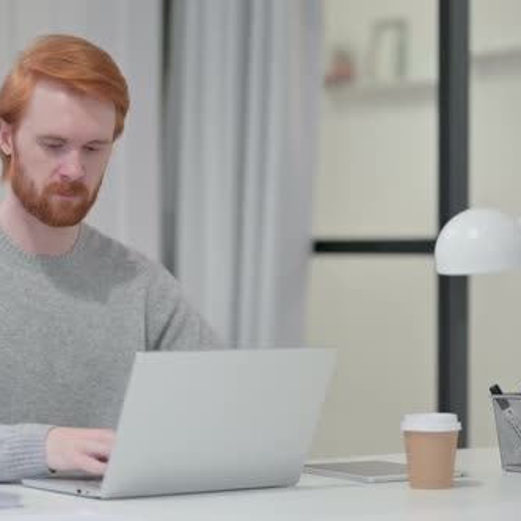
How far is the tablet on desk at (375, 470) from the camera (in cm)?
232.1
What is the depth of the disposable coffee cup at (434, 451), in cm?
215.4
